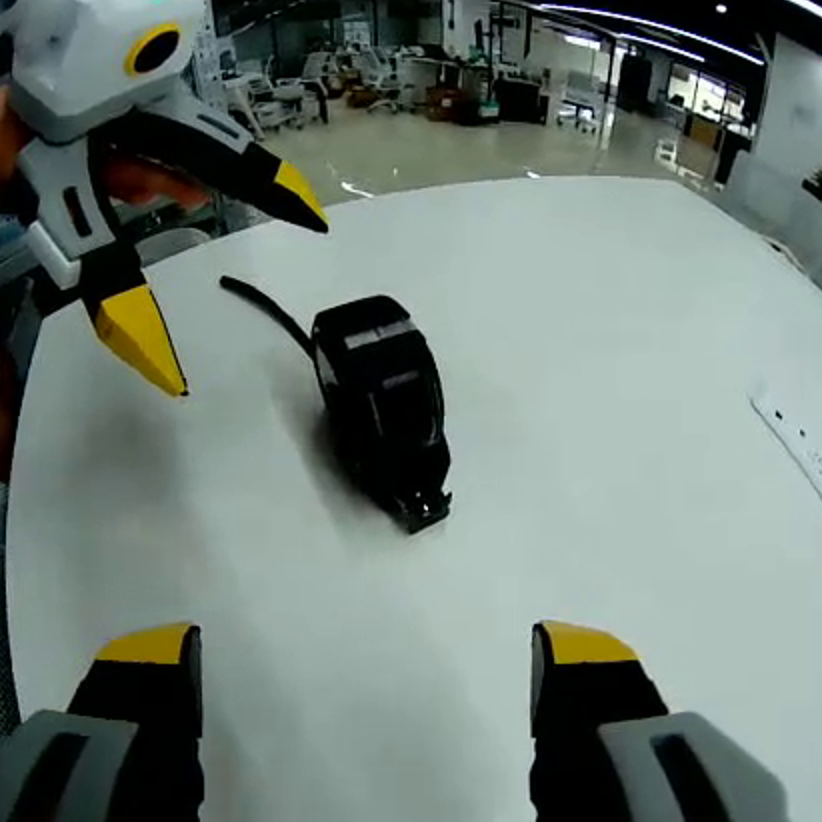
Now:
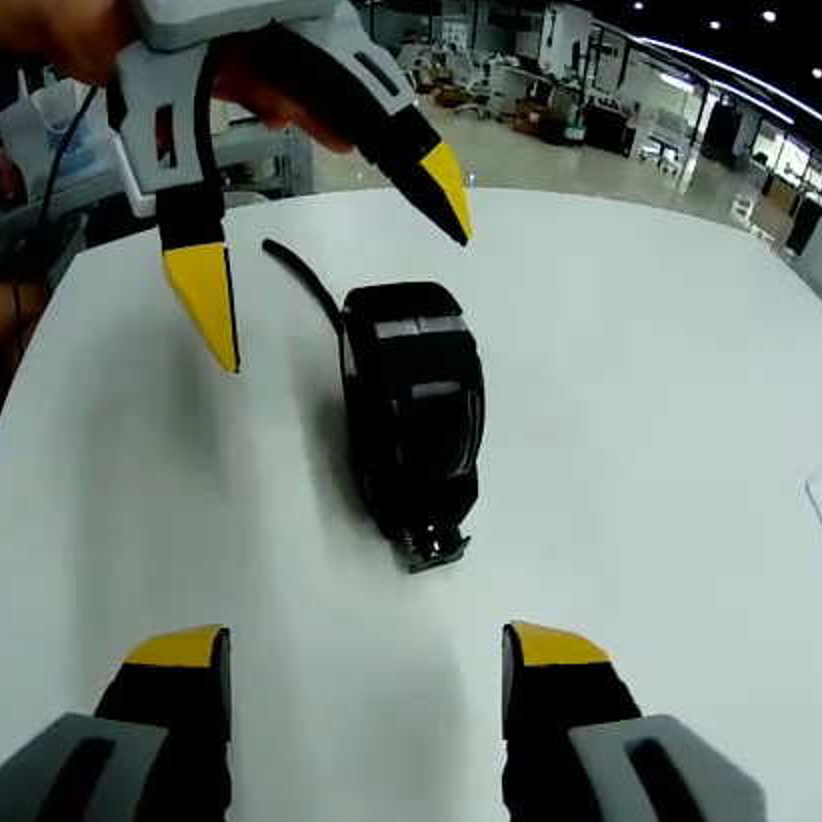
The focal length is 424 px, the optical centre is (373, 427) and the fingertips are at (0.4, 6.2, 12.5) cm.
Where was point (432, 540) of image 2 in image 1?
[421, 503]
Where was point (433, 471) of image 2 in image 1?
[409, 446]
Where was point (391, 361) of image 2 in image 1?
[361, 365]
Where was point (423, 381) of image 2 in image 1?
[390, 375]
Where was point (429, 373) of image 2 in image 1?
[393, 368]
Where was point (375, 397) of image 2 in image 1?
[353, 396]
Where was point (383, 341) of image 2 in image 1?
[352, 350]
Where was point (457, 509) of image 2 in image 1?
[436, 474]
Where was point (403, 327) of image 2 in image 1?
[366, 336]
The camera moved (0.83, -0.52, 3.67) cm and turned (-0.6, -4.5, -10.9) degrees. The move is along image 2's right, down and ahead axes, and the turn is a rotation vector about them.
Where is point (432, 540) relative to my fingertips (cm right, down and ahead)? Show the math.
Match in image 1: (421, 503)
Lens distortion: small
Without the rotation = (421, 503) rotated by (0.6, 4.5, 10.9) degrees = (440, 510)
Parallax in y = 510 − 540 = -30 px
Pixels from centre = 510 − 427 = 83 px
Depth = (focal length × move down − pixels from centre × move ahead) / parallax = (424 × (-0.52) − 83 × 3.67) / (-30) = (-220.48 − 304.61) / (-30) = -525.09 / (-30) = 17.5 cm
Right of the camera ≈ 2.5 cm
Down from the camera ≈ 4.8 cm
From the fingertips = (right, down, depth) − fingertips = (2.5, 4.8, 17.5) − (0.4, 6.2, 12.5) = (2.1, -1.4, 5.0) cm
Between the fingers? no
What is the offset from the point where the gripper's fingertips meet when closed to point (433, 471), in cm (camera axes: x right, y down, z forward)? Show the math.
Match in image 1: (409, 446)
Lens distortion: small
Without the rotation = (409, 446) rotated by (0.6, 4.5, 10.9) degrees = (439, 451)
Parallax in y = 451 − 471 = -20 px
Pixels from centre = 451 − 427 = 24 px
Depth = (focal length × move down − pixels from centre × move ahead) / parallax = (424 × (-0.52) − 24 × 3.67) / (-20) = (-220.48 − 88.08) / (-20) = -308.56 / (-20) = 15.4 cm
Right of the camera = (x − centre x) × depth / focal length = (433 − 373) × 15.4 / 424 = 2.2 cm
Down from the camera = (y − centre y) × depth / focal length = (471 − 427) × 15.4 / 424 = 1.6 cm
From the fingertips = (right, down, depth) − fingertips = (2.2, 1.6, 15.4) − (0.4, 6.2, 12.5) = (1.8, -4.6, 2.9) cm
Between the fingers? no
